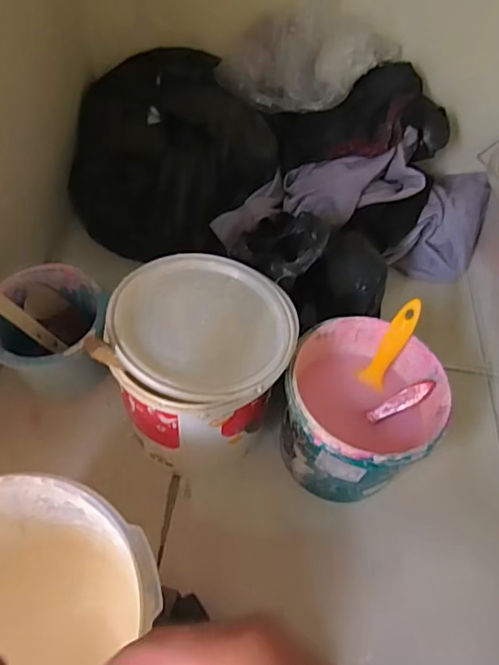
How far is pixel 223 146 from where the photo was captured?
2.258 ft

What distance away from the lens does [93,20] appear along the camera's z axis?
2.194 feet

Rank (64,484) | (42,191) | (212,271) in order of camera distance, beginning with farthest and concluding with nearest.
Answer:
(42,191) → (212,271) → (64,484)

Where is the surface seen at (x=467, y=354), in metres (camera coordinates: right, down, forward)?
(0.302, 0.030, 0.713)

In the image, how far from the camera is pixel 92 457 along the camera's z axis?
594mm

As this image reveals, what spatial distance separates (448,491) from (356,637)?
7.79 inches

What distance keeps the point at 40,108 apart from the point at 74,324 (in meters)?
0.278

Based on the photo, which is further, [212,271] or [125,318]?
[212,271]

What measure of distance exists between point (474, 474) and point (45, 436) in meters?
0.516

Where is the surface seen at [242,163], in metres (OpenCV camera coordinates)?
(-0.009, -0.239, 0.715)

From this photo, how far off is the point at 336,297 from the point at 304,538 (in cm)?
28.5

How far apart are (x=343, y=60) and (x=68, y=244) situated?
46.0 centimetres

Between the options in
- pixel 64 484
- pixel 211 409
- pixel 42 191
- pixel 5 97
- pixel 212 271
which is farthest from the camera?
pixel 42 191

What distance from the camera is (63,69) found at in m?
0.665

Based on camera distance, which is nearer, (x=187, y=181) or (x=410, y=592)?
(x=410, y=592)

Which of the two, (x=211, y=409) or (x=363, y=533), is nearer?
(x=211, y=409)

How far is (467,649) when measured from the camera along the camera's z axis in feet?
1.724

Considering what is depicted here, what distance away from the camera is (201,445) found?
0.606 meters

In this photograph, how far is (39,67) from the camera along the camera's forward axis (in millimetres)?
615

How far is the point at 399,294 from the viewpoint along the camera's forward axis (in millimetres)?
781

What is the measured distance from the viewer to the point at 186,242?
72.2cm

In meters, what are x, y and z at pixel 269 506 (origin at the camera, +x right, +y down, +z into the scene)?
(0.022, 0.195, 0.580)

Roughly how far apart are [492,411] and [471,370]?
59 millimetres
